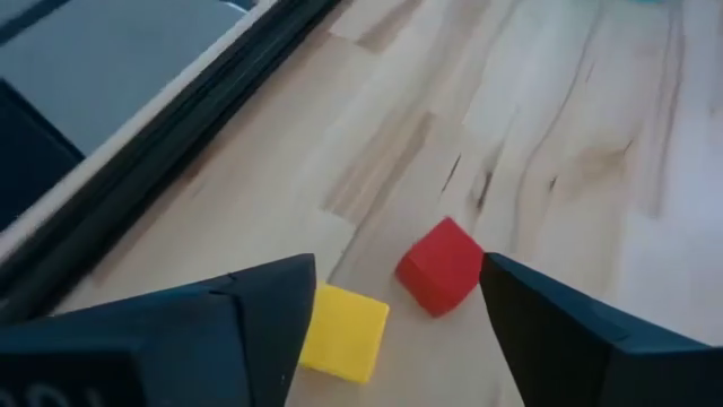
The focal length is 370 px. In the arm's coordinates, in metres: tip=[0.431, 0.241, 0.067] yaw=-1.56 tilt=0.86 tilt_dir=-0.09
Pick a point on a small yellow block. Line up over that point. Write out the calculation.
Small yellow block: pixel (342, 332)
Where the gripper would land: (382, 298)
Offset right in the picture: about -0.015 m
Offset up in the picture: about -0.013 m
Picture right, in the arm's axes = (cos(yaw), sin(yaw)) = (cos(-1.56), sin(-1.56)) = (0.011, -1.000)
Picture up, in the arm's axes = (-sin(yaw), cos(yaw)) = (1.000, 0.011)
Move = offset right * picture right + offset up * picture up = -0.015 * (0.011, -1.000) + (-0.013) * (1.000, 0.011) = (-0.013, 0.015) m
New position = tip + move = (0.431, 0.241) + (-0.013, 0.015) = (0.418, 0.256) m
Length of the move = sqrt((-0.013)^2 + 0.015^2) = 0.01985 m
Lined up to begin with (within 0.02 m)? 0.01985 < 0.02, so yes
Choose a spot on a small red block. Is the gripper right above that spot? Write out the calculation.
Small red block: pixel (440, 266)
Where the gripper would land: (382, 298)
Offset right in the picture: about 0.026 m
Offset up in the picture: about 0.017 m
Picture right, in the arm's axes = (cos(yaw), sin(yaw)) = (cos(-1.56), sin(-1.56)) = (0.011, -1.000)
Picture up, in the arm's axes = (-sin(yaw), cos(yaw)) = (1.000, 0.011)
Move = offset right * picture right + offset up * picture up = 0.026 * (0.011, -1.000) + 0.017 * (1.000, 0.011) = (0.017, -0.026) m
New position = tip + move = (0.431, 0.241) + (0.017, -0.026) = (0.448, 0.215) m
Length of the move = sqrt(0.017^2 + (-0.026)^2) = 0.031 m
Lined up (within 0.02 m)? 0.031 >= 0.02, so no
